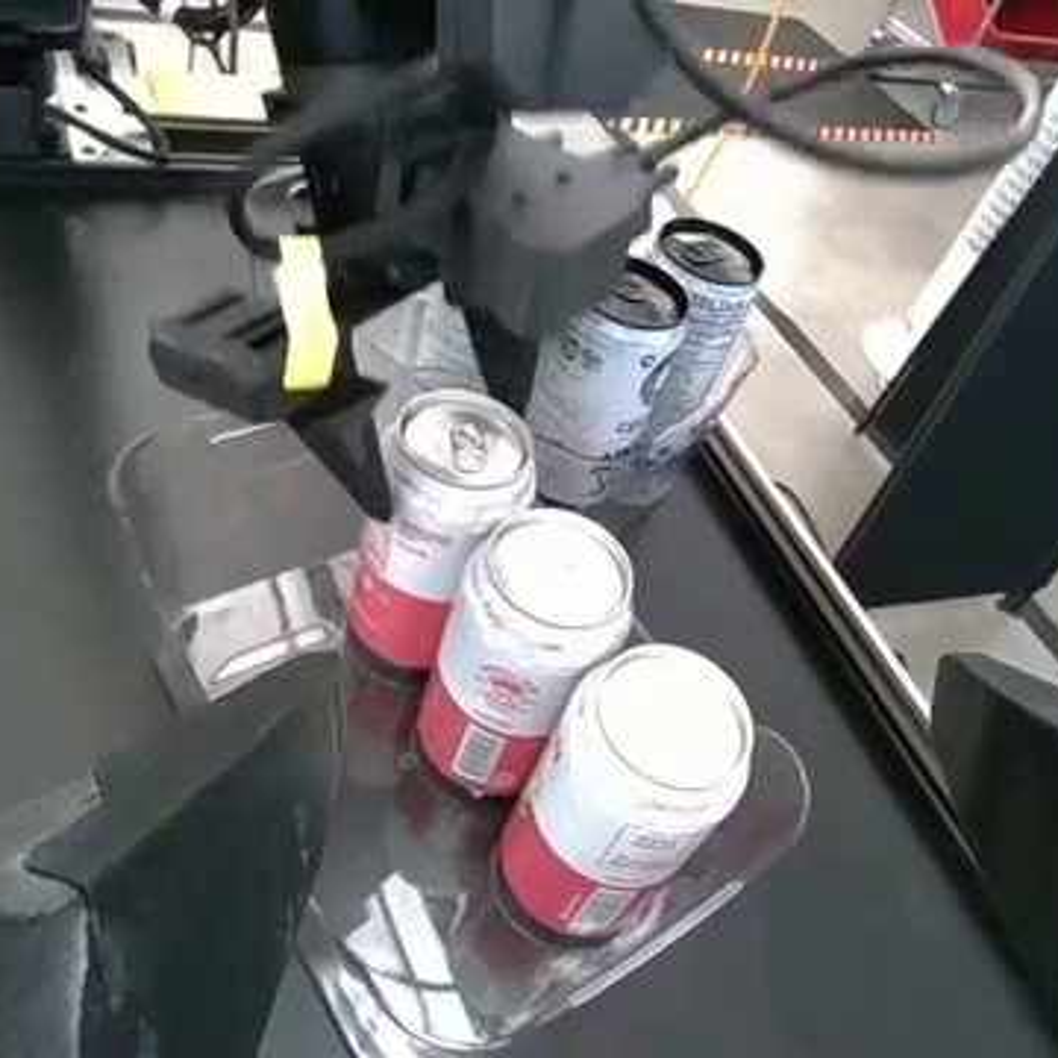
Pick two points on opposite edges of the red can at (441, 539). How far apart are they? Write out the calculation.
True span ≈ 12.6 cm
Edge pixels: (412, 669), (475, 394)
Apparent span = √((475 - 412)² + (669 - 394)²) = 282 px
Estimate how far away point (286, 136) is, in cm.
27.5
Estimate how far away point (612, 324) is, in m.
0.402
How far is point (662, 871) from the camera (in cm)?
33.4
